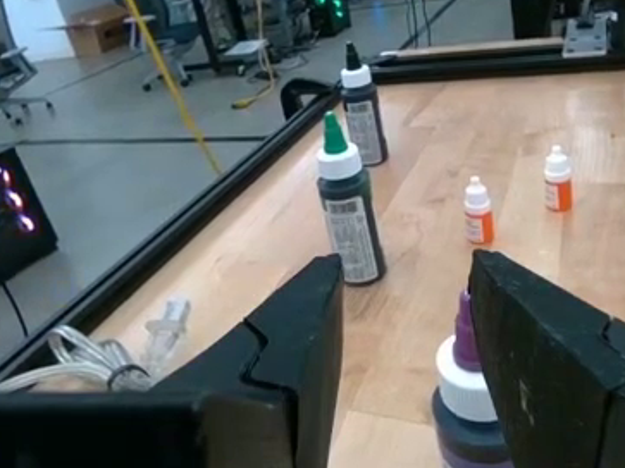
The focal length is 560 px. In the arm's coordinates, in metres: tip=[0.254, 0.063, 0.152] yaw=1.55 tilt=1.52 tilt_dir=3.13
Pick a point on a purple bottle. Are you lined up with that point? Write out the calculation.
Purple bottle: pixel (458, 370)
Where the gripper would land if it went straight down: below the image
Gap right in the image ≈ 0.014 m
Gap up in the image ≈ 0.074 m
Image right, in the arm's axes = (cos(yaw), sin(yaw)) = (cos(1.55), sin(1.55)) = (0.021, 1.000)
Image up, in the arm's axes = (-sin(yaw), cos(yaw)) = (-1.000, 0.021)
Move = gap right × image right + gap up × image up = 0.014 × (0.021, 1.000) + 0.074 × (-1.000, 0.021) = (-0.074, 0.016) m
Goal = tip + move = (0.254, 0.063) + (-0.074, 0.016) = (0.180, 0.079) m
Length of the move = √((-0.074)² + 0.016²) = 0.076 m
Lined up (within 0.02 m)? 0.076 ≥ 0.02, so no
